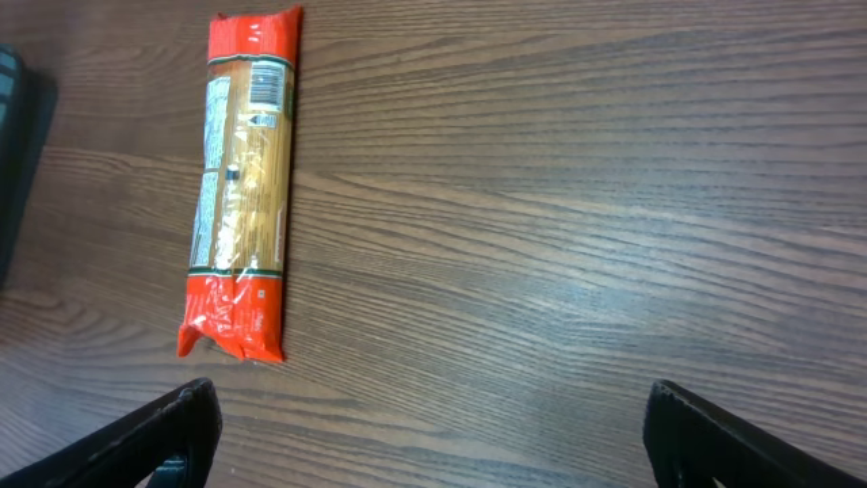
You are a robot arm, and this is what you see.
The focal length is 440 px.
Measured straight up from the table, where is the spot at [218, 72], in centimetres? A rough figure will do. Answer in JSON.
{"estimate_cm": 4}
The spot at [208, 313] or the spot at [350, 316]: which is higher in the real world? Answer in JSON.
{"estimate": "spot at [208, 313]"}
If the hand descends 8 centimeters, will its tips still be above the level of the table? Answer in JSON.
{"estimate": true}
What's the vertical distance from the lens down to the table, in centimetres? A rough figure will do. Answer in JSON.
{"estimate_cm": 29}
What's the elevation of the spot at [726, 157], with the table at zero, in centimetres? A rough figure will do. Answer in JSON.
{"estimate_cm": 0}
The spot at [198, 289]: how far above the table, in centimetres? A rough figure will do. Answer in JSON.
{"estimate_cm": 4}
